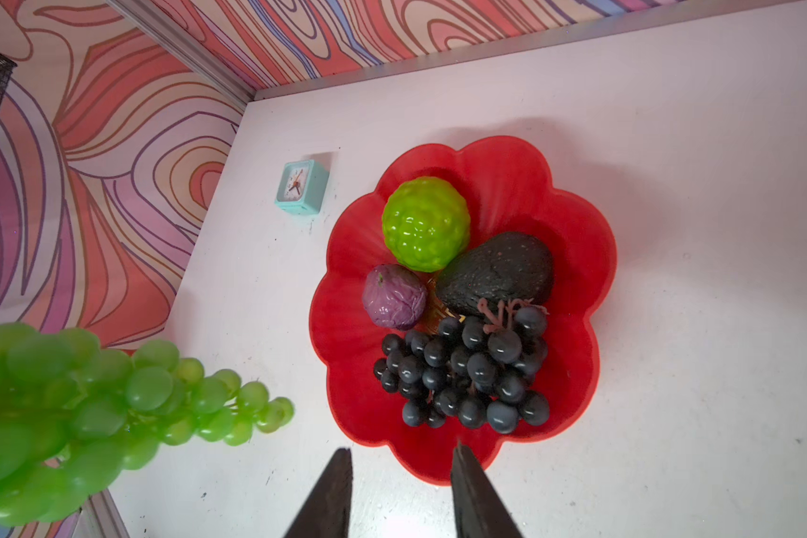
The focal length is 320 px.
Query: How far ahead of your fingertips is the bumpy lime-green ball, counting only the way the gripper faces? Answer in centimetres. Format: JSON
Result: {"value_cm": 18.6}
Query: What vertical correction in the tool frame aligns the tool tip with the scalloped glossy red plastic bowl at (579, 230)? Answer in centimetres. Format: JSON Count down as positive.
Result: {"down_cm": -2.0}
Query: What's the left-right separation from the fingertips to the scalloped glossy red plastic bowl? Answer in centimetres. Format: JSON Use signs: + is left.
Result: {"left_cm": -11.7}
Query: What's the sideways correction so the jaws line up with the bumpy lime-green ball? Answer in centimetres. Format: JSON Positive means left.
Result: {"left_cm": -1.3}
